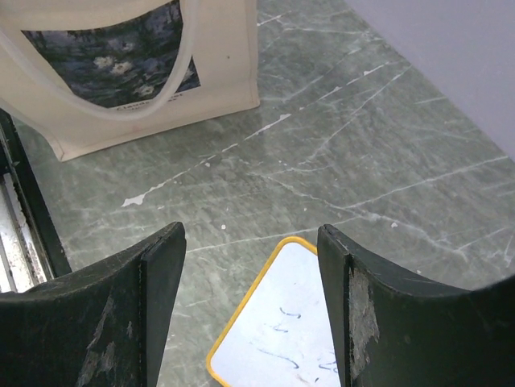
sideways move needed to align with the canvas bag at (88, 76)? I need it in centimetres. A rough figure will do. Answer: The sideways correction needed to align the end effector with the canvas bag at (88, 76) is 21 centimetres to the left.
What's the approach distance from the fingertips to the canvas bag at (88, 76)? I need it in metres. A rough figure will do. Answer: The forward distance from the fingertips along the approach axis to the canvas bag at (88, 76) is 0.26 metres.
